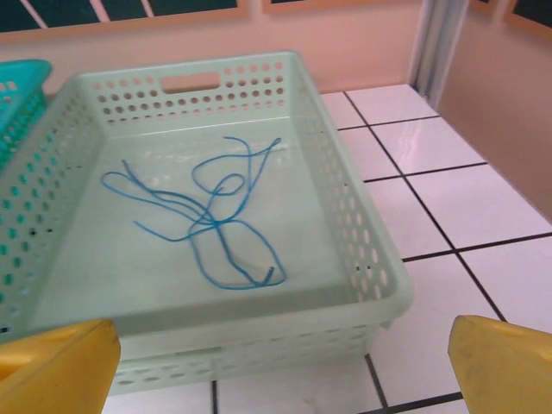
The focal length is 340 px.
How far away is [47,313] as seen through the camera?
0.25m

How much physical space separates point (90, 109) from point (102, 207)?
138mm

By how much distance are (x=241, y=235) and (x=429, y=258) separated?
0.16 meters

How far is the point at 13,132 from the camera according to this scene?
0.890 feet

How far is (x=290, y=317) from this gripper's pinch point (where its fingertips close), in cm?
6.6

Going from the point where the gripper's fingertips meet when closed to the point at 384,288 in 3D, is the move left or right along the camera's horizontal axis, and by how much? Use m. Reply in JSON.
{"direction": "right", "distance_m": 0.056}

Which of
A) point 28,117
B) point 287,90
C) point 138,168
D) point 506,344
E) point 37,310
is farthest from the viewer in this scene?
point 287,90

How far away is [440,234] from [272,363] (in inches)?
7.10

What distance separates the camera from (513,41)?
0.37m

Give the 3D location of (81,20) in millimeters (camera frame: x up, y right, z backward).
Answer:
(230, -235, -407)

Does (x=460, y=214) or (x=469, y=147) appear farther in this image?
(x=469, y=147)

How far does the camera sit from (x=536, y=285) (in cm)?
24.9

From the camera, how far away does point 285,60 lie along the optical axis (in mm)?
388

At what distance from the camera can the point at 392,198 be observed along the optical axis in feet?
1.06

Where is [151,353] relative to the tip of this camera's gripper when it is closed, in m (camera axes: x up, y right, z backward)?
(-0.030, -0.058, -0.060)

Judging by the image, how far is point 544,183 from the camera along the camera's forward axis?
344 mm

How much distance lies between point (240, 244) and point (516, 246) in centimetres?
22.7

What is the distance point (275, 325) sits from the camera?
15.6 cm

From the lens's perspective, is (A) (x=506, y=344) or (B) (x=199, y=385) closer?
(A) (x=506, y=344)

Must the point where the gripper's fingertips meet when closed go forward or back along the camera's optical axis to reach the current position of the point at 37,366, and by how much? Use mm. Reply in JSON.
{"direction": "back", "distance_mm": 27}

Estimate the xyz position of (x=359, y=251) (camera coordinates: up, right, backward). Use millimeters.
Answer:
(-26, 54, -219)

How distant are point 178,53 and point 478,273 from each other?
42.7 centimetres

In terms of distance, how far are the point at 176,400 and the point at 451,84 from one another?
0.50m

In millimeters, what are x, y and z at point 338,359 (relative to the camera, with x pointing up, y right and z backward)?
(-94, 40, -215)

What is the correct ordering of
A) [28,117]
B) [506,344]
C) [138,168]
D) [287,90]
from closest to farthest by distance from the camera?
[506,344] → [28,117] → [138,168] → [287,90]

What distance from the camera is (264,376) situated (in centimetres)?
21.4

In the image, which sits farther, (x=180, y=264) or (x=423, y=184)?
(x=423, y=184)
